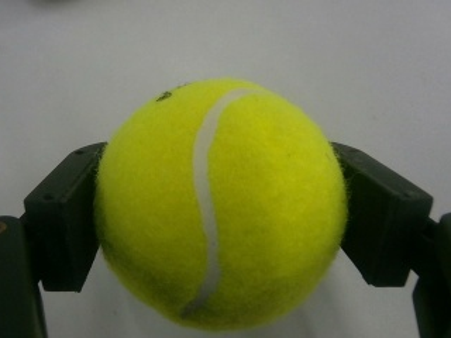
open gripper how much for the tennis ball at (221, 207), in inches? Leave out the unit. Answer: 2.4
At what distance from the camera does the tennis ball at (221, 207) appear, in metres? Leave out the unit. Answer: 0.064
